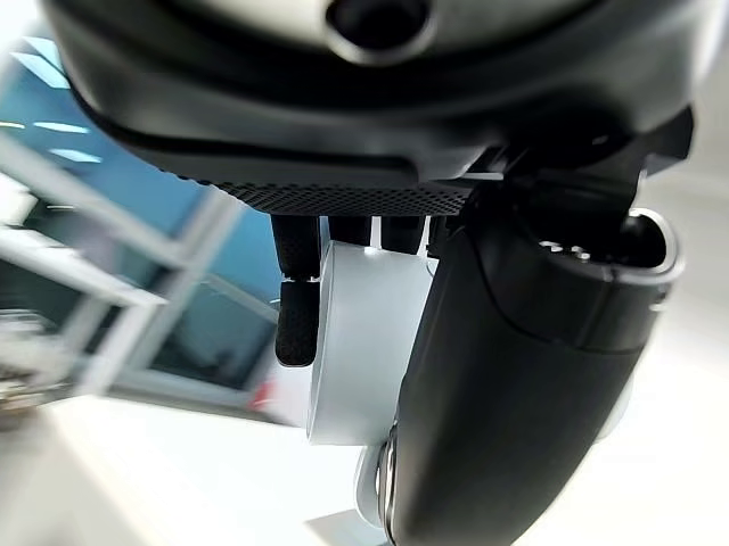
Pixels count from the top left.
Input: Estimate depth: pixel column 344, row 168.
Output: approximately 6.4 centimetres
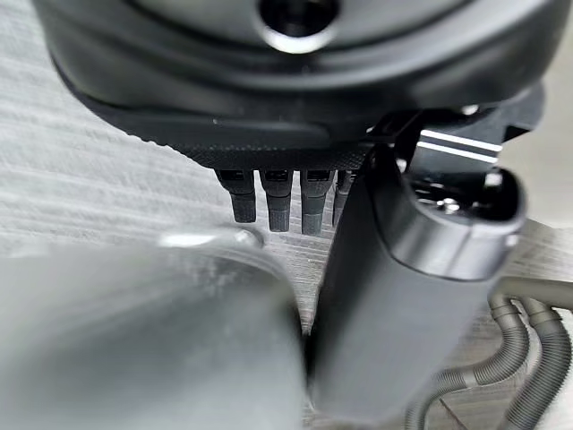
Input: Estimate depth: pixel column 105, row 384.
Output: approximately 8.1 centimetres
